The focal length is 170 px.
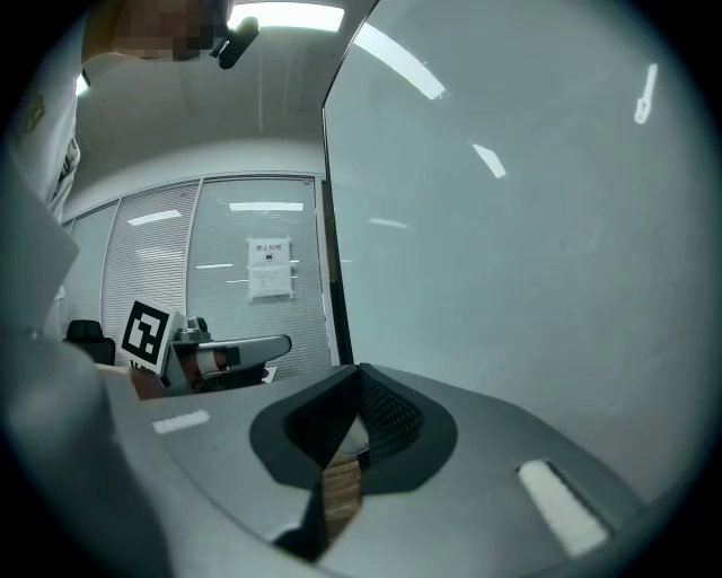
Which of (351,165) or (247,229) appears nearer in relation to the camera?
(351,165)

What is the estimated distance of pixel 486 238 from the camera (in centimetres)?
8.8

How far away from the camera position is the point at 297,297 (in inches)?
48.71

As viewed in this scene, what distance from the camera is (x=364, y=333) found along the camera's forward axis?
23.7 cm

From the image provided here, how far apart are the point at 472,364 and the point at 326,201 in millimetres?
1611

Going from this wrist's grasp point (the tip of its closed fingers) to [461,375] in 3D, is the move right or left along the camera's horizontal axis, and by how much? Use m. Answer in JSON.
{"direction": "right", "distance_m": 0.081}

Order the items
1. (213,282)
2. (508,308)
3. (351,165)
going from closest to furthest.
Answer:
(508,308)
(351,165)
(213,282)

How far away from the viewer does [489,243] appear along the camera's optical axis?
8.7 cm

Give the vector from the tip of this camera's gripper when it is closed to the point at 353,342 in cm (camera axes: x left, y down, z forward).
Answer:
(0.7, 3.9, 16.8)

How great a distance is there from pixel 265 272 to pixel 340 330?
111.0 cm

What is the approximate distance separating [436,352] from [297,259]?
1.310m

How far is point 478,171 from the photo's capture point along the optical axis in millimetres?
83

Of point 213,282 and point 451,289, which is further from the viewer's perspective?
point 213,282

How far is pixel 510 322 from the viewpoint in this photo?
7.9 centimetres

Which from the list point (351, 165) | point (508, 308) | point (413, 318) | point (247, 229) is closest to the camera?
point (508, 308)

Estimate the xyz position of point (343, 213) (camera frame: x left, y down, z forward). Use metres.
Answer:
(0.031, -0.123, 0.272)

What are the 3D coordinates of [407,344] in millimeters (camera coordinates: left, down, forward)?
(-45, 57, 161)

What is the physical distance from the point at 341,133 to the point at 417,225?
28.0cm

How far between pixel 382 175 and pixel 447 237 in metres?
0.111

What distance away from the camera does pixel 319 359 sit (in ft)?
4.024

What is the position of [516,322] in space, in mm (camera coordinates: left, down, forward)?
(-87, 20, 76)

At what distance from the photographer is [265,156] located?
1.281m

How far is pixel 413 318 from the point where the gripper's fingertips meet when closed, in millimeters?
75

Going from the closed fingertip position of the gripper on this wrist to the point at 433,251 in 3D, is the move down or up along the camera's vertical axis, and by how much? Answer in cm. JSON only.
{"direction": "up", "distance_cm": 8.1}

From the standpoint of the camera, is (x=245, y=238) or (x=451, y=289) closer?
(x=451, y=289)

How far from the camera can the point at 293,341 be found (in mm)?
1179

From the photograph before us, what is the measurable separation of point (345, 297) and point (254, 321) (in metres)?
1.126
